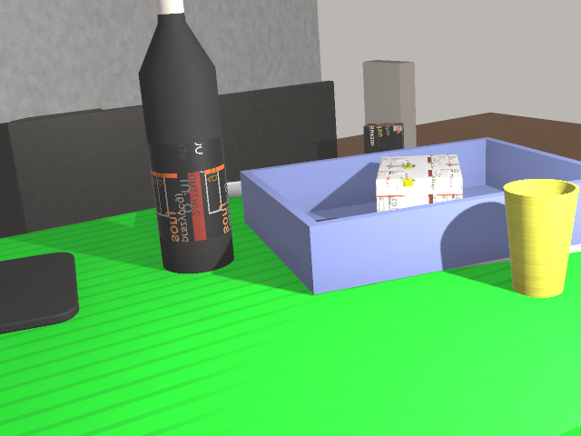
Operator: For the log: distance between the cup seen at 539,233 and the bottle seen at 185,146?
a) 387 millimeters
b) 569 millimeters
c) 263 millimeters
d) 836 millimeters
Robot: a) 387 millimeters
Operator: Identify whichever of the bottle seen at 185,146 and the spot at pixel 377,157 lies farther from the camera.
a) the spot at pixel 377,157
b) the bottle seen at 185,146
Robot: a) the spot at pixel 377,157
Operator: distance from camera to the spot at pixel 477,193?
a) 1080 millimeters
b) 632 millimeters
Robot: a) 1080 millimeters
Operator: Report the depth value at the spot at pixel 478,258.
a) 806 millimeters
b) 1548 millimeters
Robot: a) 806 millimeters
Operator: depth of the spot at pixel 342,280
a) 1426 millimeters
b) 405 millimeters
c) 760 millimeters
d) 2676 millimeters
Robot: c) 760 millimeters
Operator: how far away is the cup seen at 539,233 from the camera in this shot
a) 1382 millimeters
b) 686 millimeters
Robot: b) 686 millimeters
